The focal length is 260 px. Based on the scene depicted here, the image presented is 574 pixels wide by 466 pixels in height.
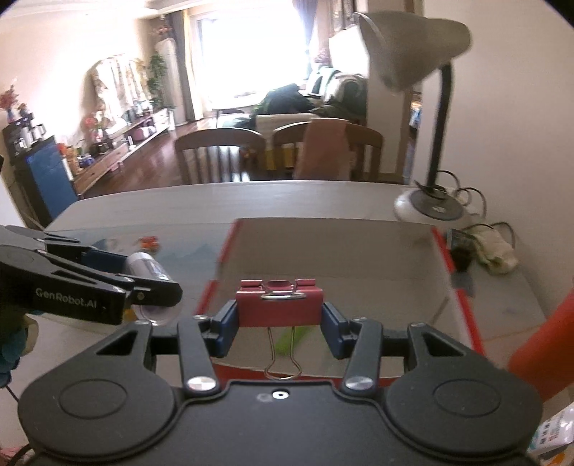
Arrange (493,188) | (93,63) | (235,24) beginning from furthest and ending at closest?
(235,24) > (93,63) > (493,188)

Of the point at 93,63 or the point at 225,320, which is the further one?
the point at 93,63

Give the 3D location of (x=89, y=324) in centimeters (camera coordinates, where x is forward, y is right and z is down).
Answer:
(34.7, -31.4, 12.9)

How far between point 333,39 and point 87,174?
3489mm

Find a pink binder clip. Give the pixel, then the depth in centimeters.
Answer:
[280, 305], 12.7 centimeters

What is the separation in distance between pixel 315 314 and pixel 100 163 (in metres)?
3.203

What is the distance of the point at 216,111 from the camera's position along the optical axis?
119.99 inches

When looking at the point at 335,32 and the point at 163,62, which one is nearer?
the point at 335,32

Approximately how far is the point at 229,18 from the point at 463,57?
4486mm

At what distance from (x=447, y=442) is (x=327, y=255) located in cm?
34.0

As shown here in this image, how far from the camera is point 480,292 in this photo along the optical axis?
34.0 centimetres

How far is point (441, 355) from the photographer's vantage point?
0.073 m

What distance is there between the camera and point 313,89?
9.498ft

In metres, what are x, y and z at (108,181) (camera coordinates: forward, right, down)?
(2.713, -2.096, -0.790)

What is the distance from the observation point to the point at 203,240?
494 millimetres

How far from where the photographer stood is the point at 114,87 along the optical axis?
259.0 cm

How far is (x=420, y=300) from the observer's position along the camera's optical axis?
343 mm

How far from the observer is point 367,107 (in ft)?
5.620
